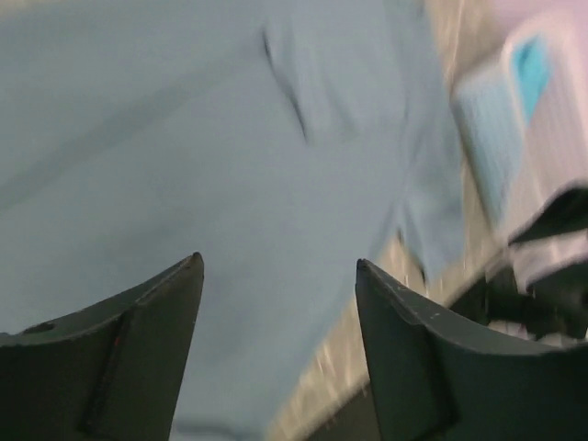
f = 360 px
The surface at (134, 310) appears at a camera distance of 3 inches.
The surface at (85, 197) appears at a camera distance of 11 inches.
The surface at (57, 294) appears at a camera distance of 10 inches.
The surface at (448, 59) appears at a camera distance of 22 inches.
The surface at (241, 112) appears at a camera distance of 14 inches.
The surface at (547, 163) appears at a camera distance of 27 inches.
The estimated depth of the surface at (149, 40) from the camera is 12 inches.
